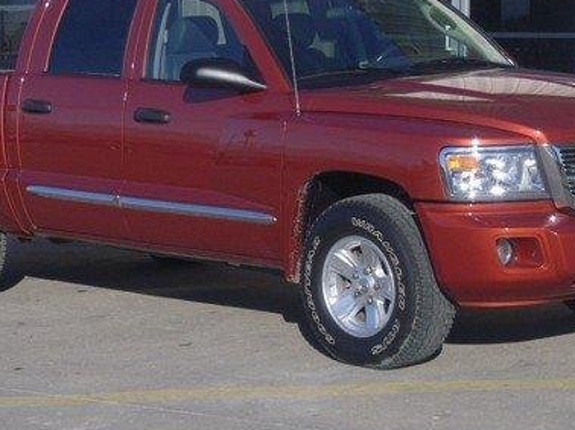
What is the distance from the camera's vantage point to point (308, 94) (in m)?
8.51

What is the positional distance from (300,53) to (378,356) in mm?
1606

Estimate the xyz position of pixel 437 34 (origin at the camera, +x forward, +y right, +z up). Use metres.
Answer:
(9.48, 0.78, 0.94)

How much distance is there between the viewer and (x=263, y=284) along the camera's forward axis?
1079 centimetres

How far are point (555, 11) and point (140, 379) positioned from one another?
275 inches

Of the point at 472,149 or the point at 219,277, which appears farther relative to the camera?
the point at 219,277

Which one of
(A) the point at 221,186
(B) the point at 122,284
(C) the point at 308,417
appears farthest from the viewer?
(B) the point at 122,284

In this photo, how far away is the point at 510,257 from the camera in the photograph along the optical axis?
7.75 m

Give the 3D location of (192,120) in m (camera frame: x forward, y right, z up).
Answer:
(8.91, -0.46, 0.46)

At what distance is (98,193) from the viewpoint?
943 centimetres

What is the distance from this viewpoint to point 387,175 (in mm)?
8024

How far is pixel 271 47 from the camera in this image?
8.82m

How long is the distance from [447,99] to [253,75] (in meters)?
1.07

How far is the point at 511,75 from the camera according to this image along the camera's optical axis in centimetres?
900

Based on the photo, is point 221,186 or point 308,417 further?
point 221,186

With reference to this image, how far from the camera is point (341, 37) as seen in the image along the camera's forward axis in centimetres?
906

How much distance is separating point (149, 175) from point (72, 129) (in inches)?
24.2

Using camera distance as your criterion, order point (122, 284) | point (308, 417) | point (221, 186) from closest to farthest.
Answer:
point (308, 417)
point (221, 186)
point (122, 284)

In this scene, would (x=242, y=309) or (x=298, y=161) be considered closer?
(x=298, y=161)

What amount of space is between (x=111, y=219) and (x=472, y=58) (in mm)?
2042

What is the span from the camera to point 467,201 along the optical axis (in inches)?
307

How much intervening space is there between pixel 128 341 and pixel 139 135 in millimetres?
1035

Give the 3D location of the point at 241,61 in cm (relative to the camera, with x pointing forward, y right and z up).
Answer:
(889, -23, 75)
